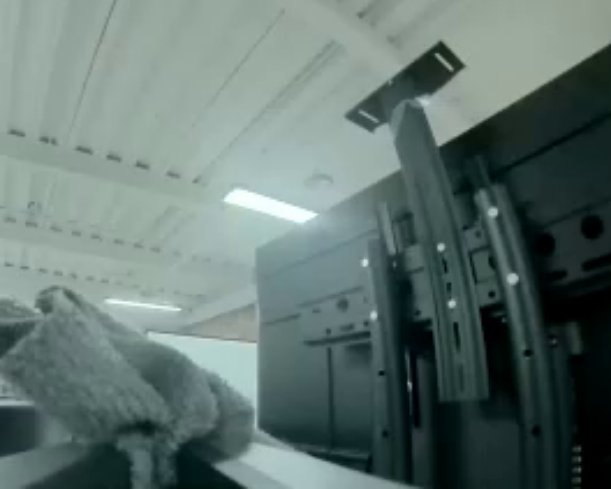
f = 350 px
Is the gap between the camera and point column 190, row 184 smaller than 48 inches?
No
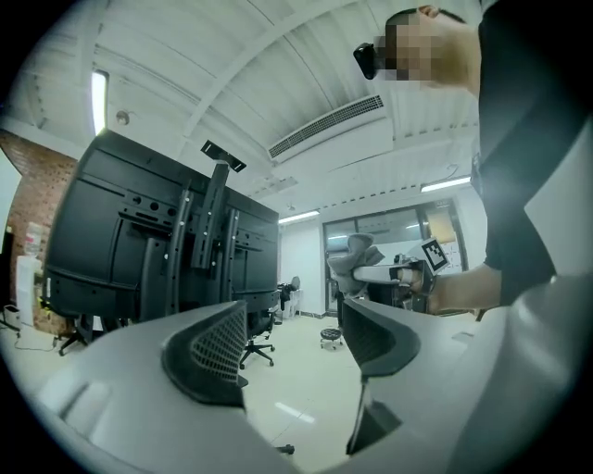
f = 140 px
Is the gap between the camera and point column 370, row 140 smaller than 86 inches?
Yes
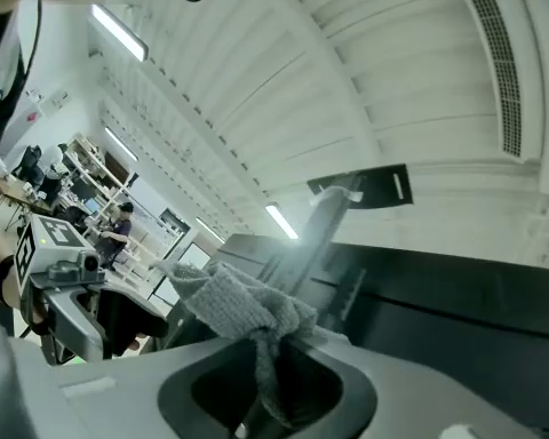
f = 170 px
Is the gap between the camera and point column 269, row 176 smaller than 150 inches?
Yes
